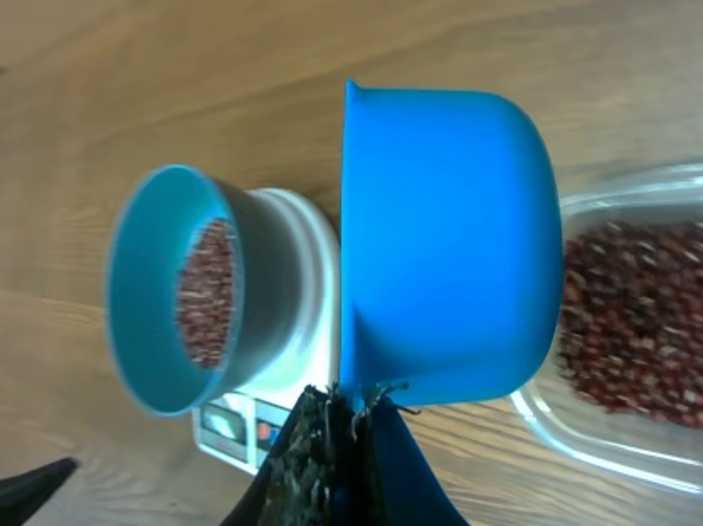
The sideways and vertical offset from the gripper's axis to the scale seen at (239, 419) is 3.8 in to the left and 9.9 in down.
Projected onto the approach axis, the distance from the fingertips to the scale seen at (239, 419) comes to 10.0 in.
